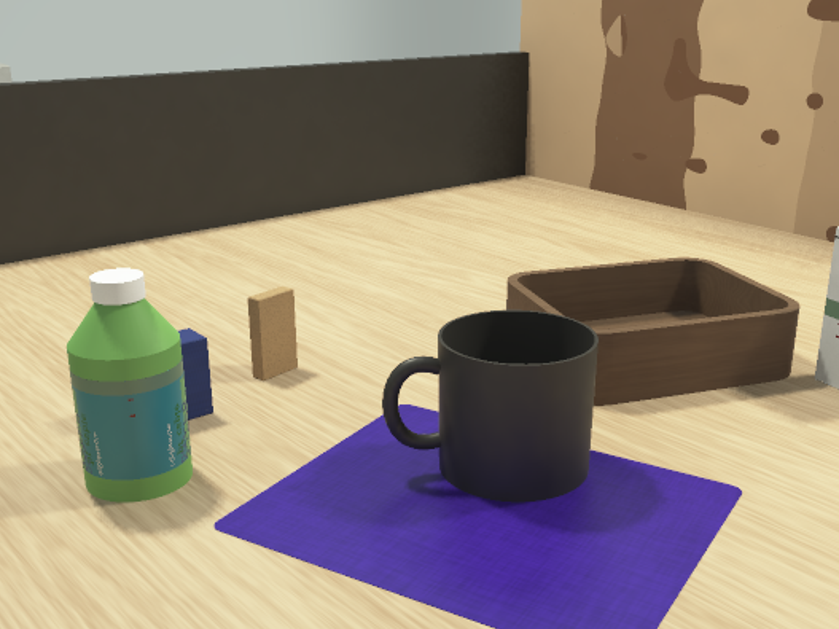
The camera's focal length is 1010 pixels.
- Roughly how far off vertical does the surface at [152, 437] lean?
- 0°
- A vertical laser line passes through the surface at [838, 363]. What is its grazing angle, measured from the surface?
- 0°
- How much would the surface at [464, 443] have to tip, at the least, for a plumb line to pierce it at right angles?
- 89°
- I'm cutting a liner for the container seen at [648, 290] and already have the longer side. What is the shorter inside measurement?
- 15 centimeters
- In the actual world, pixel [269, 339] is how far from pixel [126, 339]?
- 20 centimeters
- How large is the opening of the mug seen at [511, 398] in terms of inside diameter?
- 10 centimeters
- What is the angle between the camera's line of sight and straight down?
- 71°
